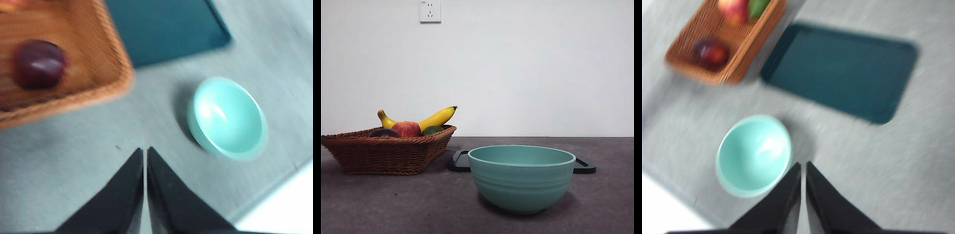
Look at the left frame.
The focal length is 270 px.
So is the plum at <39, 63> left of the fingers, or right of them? left
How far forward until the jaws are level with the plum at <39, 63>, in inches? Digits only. 7
